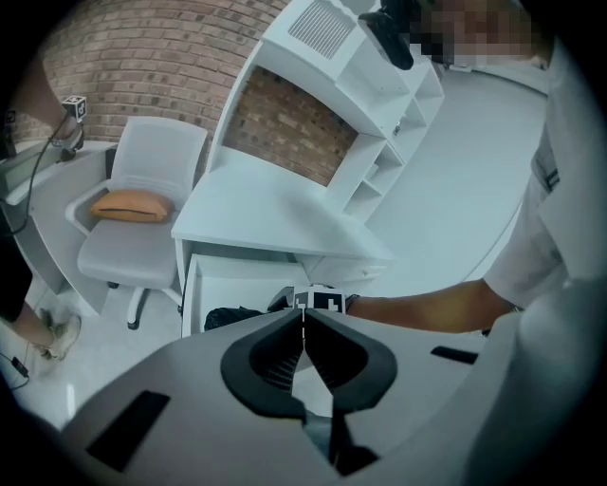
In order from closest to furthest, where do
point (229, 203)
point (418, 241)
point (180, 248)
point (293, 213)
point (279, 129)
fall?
point (180, 248) < point (229, 203) < point (293, 213) < point (279, 129) < point (418, 241)

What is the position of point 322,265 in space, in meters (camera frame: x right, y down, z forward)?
(0.067, 0.077, 0.466)

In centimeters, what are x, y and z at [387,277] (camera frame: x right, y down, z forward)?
(71.5, 30.2, 109.0)

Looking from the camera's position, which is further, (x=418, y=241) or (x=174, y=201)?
(x=418, y=241)

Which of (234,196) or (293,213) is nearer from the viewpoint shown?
(234,196)

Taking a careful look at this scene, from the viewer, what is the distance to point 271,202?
49.9 centimetres

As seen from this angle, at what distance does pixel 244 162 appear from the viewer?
651 millimetres

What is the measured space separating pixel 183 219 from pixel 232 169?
0.455 metres

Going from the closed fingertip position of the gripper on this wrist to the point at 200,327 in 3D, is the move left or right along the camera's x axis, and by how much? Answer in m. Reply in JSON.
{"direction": "left", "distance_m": 0.247}

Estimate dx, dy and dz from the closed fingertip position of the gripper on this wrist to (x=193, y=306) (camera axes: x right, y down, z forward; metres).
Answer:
(-0.244, 0.086, 0.141)

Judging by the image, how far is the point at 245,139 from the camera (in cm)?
63.7

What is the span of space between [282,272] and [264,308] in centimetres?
13.2

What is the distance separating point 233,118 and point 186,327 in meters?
0.861

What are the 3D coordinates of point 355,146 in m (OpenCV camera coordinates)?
(0.326, -0.590, 0.764)

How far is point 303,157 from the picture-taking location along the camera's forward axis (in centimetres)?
82.8

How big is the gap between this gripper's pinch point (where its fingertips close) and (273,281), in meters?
0.401

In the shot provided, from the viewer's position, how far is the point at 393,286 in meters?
1.042

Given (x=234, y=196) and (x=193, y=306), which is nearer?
(x=193, y=306)

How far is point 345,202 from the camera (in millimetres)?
800

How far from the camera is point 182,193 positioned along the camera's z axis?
0.570m

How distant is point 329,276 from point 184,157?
84.7 cm

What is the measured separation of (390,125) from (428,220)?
0.731m

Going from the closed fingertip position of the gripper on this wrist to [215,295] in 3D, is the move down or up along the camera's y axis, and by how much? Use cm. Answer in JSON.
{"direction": "down", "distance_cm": 9.5}

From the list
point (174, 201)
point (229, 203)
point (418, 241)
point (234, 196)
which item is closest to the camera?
point (229, 203)

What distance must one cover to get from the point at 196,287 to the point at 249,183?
1.387 feet

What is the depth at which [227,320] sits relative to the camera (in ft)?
0.852

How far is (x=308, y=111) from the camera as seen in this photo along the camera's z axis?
643 mm
